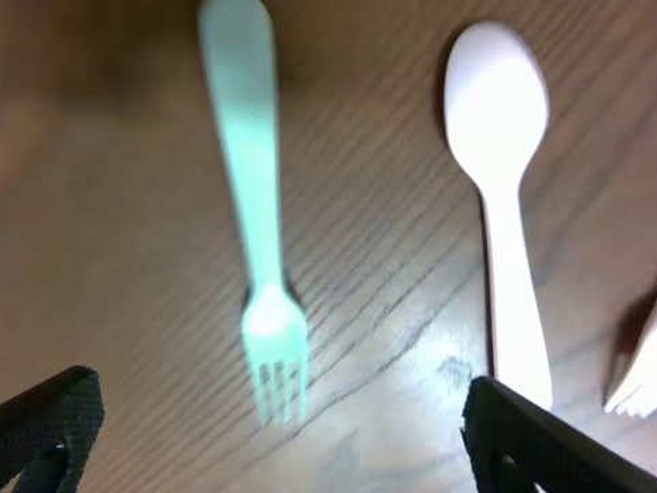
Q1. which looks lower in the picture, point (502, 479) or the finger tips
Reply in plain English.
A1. In the picture, point (502, 479) appears lower than the finger tips.

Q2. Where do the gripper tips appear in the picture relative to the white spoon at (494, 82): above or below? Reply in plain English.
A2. The gripper tips appear below the white spoon at (494, 82) in the picture.

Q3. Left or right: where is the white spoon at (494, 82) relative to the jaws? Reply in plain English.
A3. The side of the gripper that the white spoon at (494, 82) is on is the right.

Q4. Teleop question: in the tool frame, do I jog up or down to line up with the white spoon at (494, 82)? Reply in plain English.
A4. For pointing at the white spoon at (494, 82), the required vertical shift in the end effector's frame is up.

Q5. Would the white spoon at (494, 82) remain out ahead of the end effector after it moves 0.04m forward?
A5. yes

